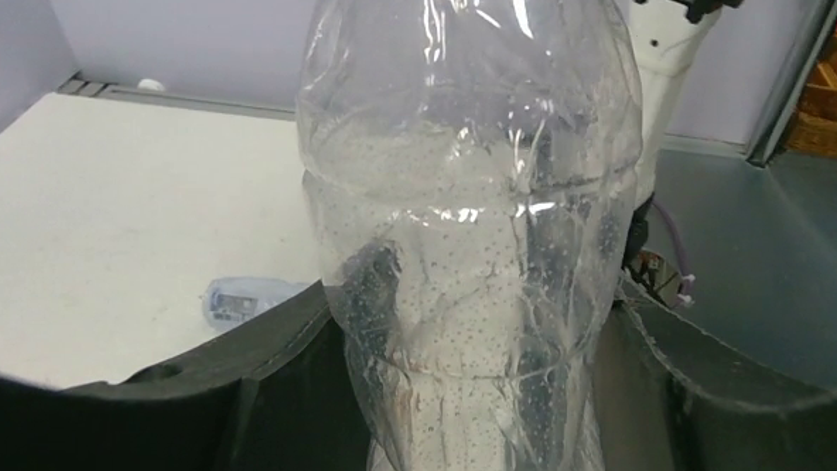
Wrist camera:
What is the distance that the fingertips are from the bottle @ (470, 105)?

I estimate 7.6 centimeters.

